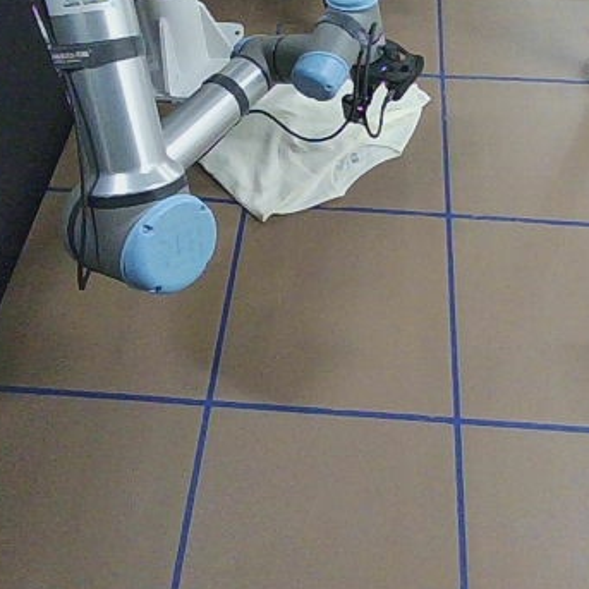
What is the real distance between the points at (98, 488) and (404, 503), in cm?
45.5
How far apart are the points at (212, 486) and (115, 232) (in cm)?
46.6
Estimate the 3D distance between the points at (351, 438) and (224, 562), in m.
0.249
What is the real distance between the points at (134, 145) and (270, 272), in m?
0.521
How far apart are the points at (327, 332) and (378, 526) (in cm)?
31.5
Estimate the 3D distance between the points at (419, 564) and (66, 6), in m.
0.833
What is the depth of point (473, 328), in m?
1.096
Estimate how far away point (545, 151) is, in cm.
133.0
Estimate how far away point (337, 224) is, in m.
1.225
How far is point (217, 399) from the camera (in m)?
1.024
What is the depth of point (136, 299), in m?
1.124
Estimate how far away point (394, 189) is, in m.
1.269
